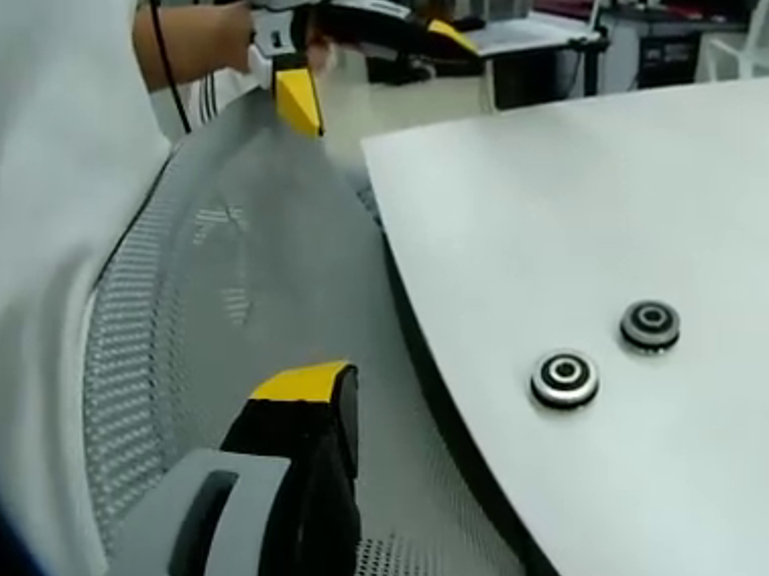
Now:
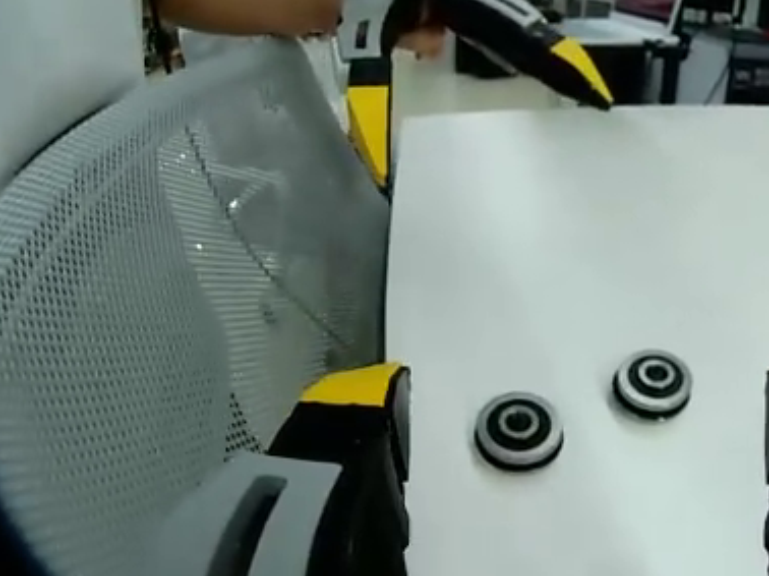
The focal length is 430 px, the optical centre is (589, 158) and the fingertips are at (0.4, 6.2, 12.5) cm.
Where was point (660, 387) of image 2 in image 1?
[657, 326]
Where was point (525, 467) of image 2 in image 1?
[574, 405]
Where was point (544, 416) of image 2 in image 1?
[582, 363]
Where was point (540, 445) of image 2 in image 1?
[583, 386]
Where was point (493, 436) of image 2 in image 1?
[547, 383]
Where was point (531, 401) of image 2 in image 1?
[571, 354]
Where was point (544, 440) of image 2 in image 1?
[585, 382]
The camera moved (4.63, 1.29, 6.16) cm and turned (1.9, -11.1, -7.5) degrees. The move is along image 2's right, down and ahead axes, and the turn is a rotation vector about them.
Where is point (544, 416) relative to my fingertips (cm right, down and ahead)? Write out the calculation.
In image 1: (582, 363)
Lens distortion: large, but it mostly cancels out here
With the camera's turn undone = (582, 363) rotated by (-1.9, 11.1, 7.5) degrees = (638, 386)
Parallax in x = 638 - 544 = 94 px
Pixels from centre = 638 - 589 = 49 px
Depth = (focal length × move right - pixels from centre × move ahead) / parallax = (430 × 4.63 - 49 × 6.16) / 94 = (1990.9 - 301.84) / 94 = 1689.06 / 94 = 18.0 cm
Right of the camera ≈ -2.2 cm
Down from the camera ≈ 12.4 cm
From the fingertips = (right, down, depth) - fingertips = (-2.2, 12.4, 18.0) - (0.4, 6.2, 12.5) = (-2.6, 6.2, 5.5) cm
Would closing now pinch that exact spot? no
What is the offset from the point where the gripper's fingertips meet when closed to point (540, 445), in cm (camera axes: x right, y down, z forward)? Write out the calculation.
In image 1: (583, 386)
Lens distortion: large, but it mostly cancels out here
With the camera's turn undone = (583, 386) rotated by (-1.9, 11.1, 7.5) degrees = (636, 410)
Parallax in x = 636 - 540 = 96 px
Pixels from centre = 636 - 589 = 47 px
Depth = (focal length × move right - pixels from centre × move ahead) / parallax = (430 × 4.63 - 47 × 6.16) / 96 = (1990.9 - 289.52) / 96 = 1701.38 / 96 = 17.7 cm
Right of the camera ≈ -2.4 cm
Down from the camera ≈ 14.1 cm
From the fingertips = (right, down, depth) - fingertips = (-2.4, 14.1, 17.7) - (0.4, 6.2, 12.5) = (-2.8, 7.9, 5.2) cm
Would closing now pinch that exact spot? no
